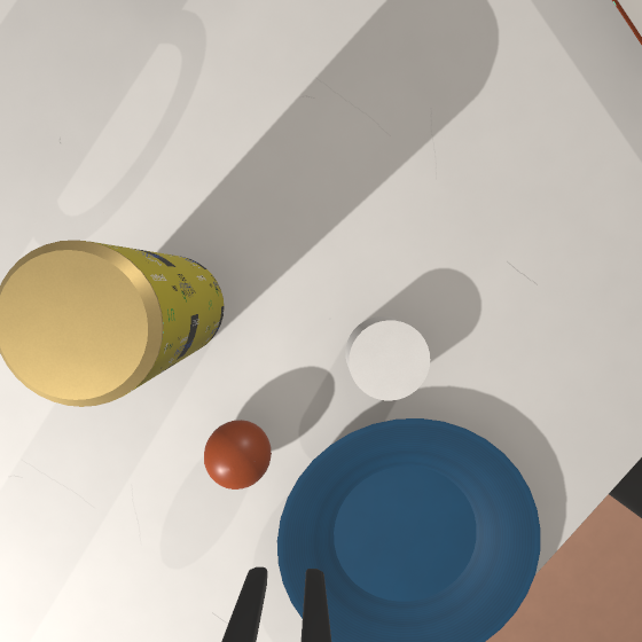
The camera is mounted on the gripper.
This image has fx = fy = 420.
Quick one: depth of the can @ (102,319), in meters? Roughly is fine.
0.16 m
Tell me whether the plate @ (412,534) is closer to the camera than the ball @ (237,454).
no
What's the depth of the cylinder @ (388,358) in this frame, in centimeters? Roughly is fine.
26 cm
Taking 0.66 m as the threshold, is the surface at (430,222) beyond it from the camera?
no
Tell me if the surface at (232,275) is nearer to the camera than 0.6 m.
yes
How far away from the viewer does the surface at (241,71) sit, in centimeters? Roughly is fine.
27 cm
